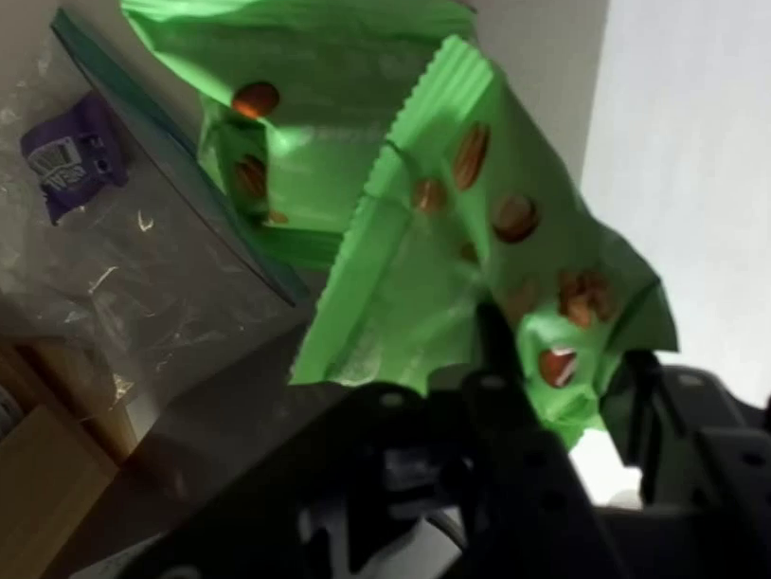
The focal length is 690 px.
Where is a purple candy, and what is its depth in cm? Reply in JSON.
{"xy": [69, 145], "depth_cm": 34.0}
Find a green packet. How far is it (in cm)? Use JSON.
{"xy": [474, 228], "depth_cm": 16.1}
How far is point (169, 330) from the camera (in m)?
0.390
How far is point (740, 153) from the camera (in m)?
0.319
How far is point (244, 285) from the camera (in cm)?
36.7
